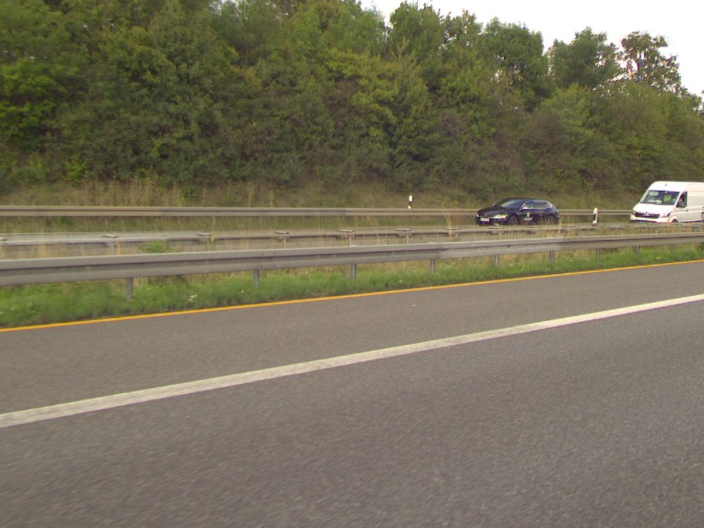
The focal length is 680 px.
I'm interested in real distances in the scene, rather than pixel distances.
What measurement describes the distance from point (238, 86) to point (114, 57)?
545 centimetres

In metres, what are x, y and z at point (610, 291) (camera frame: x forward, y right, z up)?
(11.50, 4.37, -0.45)

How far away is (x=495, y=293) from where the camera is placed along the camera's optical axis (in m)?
11.1

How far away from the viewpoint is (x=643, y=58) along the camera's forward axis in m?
64.6

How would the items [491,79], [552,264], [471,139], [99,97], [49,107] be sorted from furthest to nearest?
[491,79]
[471,139]
[99,97]
[49,107]
[552,264]

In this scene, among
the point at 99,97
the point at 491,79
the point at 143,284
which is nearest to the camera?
the point at 143,284

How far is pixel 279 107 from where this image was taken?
3165cm

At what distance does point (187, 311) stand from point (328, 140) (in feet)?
76.7

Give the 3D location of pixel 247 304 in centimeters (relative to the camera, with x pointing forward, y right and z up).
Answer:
(978, -147, -54)

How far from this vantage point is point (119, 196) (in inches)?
975

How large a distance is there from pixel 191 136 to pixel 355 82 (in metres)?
9.14

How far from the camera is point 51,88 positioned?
84.7 ft

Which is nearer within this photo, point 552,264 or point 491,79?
point 552,264

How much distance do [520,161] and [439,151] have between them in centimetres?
710

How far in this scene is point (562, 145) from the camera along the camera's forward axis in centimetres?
4479

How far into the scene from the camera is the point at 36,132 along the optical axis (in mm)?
25228

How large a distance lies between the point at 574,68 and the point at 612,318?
53046 mm

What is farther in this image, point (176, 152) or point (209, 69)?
point (209, 69)

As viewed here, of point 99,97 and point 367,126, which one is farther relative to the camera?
point 367,126

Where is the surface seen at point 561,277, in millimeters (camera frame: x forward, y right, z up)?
(13506, 4163, -259)

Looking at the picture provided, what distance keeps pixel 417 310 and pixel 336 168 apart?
74.5 ft

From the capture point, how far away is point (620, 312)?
9.36 metres

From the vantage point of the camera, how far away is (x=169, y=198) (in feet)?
82.1
